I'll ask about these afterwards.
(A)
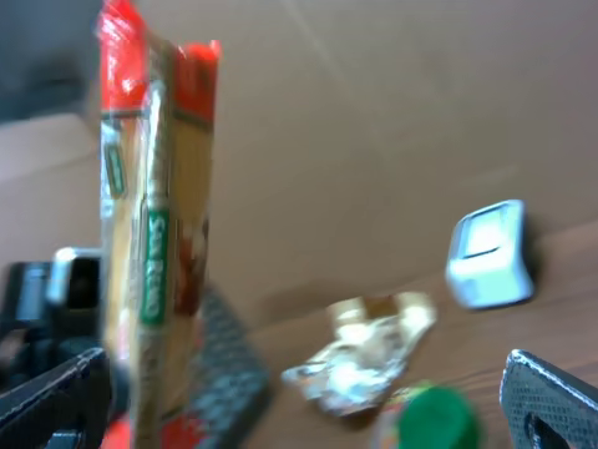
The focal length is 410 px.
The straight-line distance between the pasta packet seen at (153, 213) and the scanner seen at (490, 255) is 17 inches.
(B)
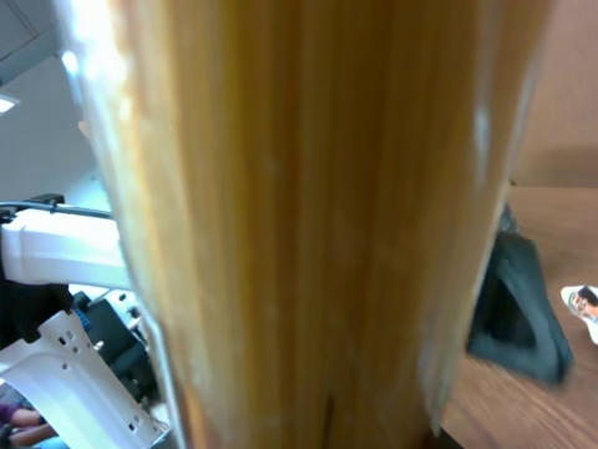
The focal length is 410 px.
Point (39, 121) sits 89 inches from the camera.
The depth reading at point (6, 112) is 86 inches.
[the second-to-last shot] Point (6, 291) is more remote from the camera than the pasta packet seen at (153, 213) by 5 inches.
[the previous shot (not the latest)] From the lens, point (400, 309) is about 24 inches away.
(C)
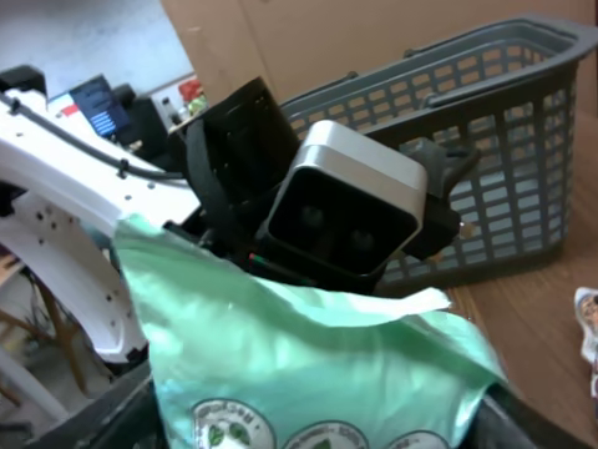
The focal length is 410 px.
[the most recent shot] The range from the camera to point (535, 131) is 16 inches.
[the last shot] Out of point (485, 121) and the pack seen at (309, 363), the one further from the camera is point (485, 121).
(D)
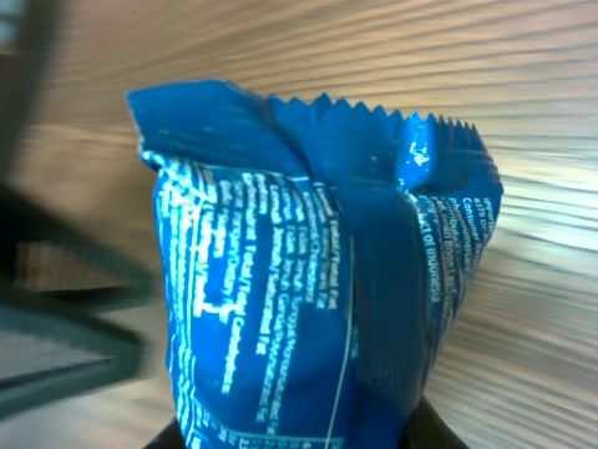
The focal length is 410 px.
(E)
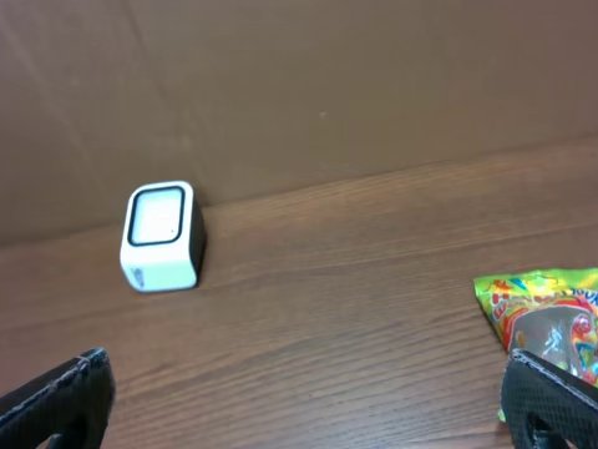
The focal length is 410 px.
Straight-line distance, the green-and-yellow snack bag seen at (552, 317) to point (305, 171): 15 inches.
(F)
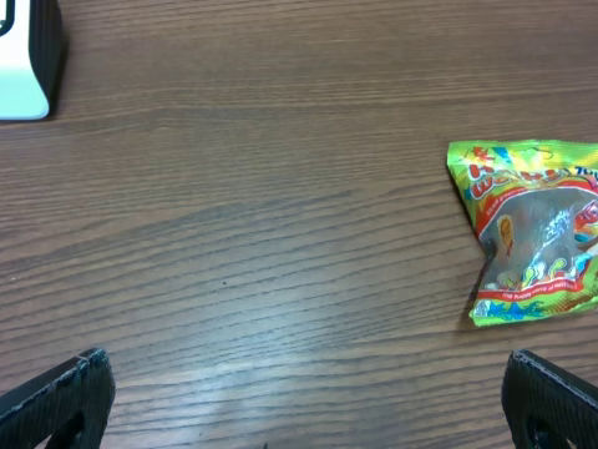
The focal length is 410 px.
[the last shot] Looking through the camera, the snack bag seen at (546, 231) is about 10 inches away.
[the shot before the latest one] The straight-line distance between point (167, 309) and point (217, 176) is 8 inches.
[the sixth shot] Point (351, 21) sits 17 inches from the camera.
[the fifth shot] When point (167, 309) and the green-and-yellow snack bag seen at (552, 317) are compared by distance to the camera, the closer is the green-and-yellow snack bag seen at (552, 317).
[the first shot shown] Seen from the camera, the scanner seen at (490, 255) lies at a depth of 20 inches.
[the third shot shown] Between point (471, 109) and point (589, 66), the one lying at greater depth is point (589, 66).
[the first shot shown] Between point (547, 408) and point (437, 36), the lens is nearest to point (547, 408).
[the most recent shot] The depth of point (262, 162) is 13 inches.
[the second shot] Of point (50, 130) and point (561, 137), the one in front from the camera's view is point (561, 137).
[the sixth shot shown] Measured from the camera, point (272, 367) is 11 inches away.
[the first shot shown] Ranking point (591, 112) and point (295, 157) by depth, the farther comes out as point (295, 157).
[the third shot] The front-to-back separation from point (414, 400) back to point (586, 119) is 30 inches.
